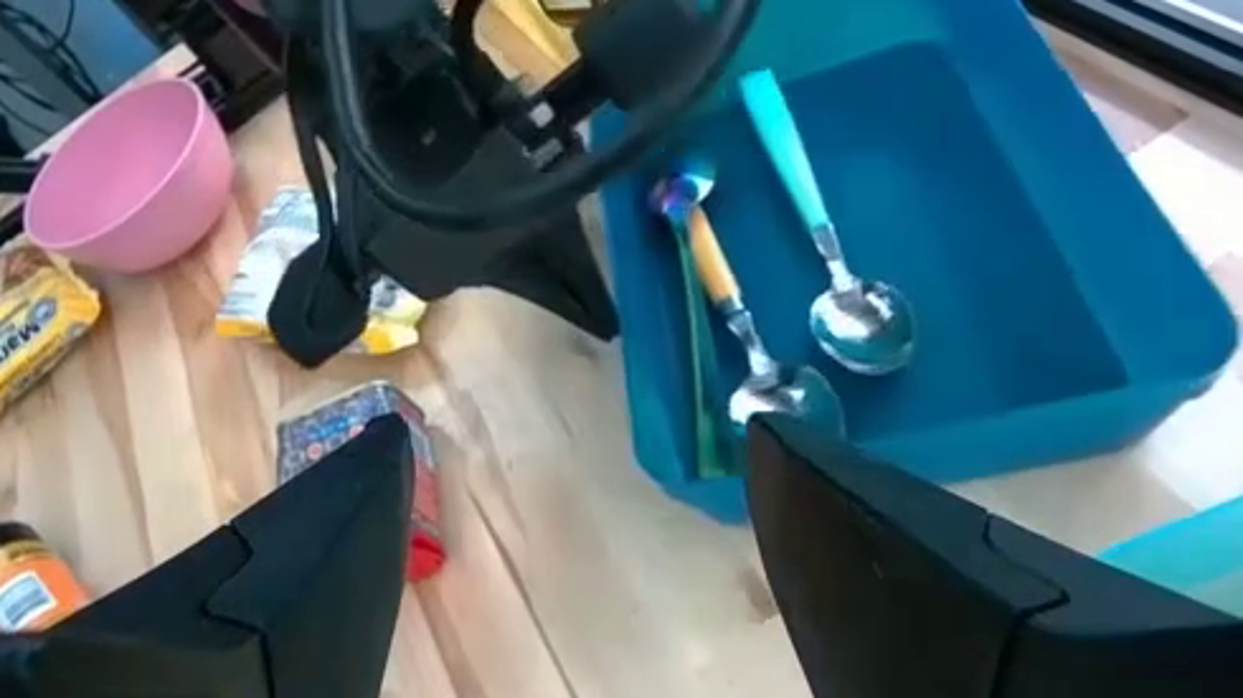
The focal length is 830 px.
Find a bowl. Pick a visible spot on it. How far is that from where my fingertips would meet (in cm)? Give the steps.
Where the fingertips would meet: pixel (598, 463), depth ≈ 10.9 cm
Bowl: pixel (107, 196), depth ≈ 60.0 cm
Forward = object depth - fingertip depth = 60.0 - 10.9 = 49.1 cm
Right of the fingertips ≈ -30.8 cm
Down from the fingertips ≈ -10.9 cm
Distance = √(forward² + right² + down²) = √(49.1² + (-30.8)² + (-10.9)²) = 59.0 cm
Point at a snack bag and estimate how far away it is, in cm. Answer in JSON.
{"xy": [287, 224], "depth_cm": 47.4}
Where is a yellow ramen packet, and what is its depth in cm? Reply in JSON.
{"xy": [24, 310], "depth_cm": 56.3}
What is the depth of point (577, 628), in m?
0.338
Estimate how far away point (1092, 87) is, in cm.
37.3
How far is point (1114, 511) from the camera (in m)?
0.284
